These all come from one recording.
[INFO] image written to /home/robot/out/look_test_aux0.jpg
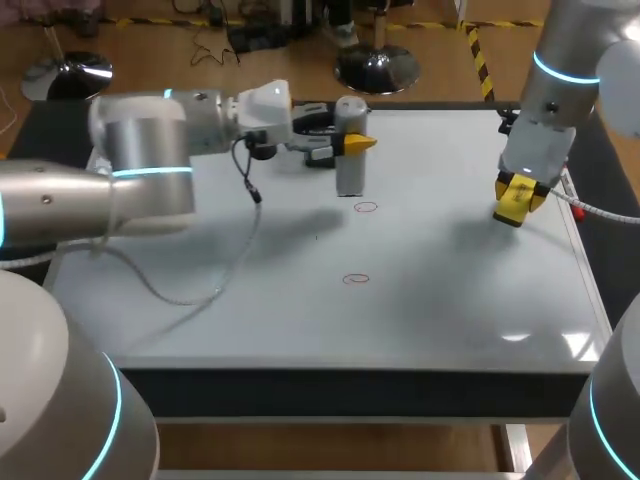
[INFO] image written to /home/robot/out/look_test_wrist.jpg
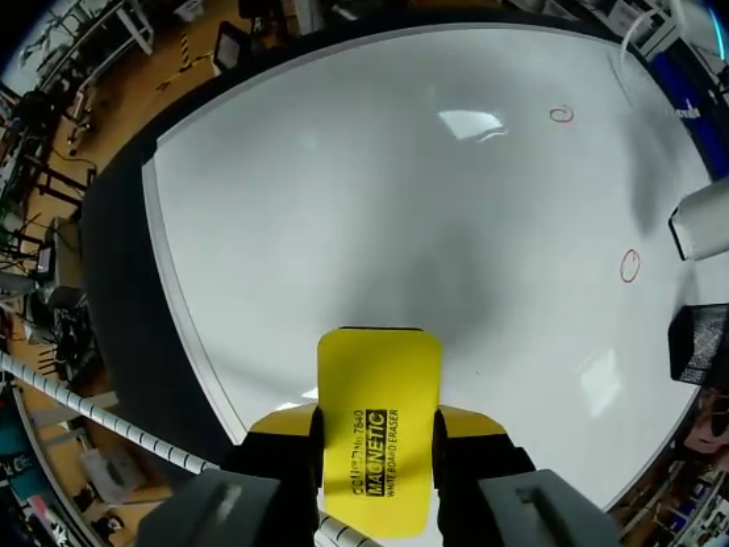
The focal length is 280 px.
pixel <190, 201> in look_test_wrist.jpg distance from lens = 185 mm.
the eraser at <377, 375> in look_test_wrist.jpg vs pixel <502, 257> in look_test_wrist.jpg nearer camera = The eraser at <377, 375> in look_test_wrist.jpg.
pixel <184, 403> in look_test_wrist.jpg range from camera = 164 mm.
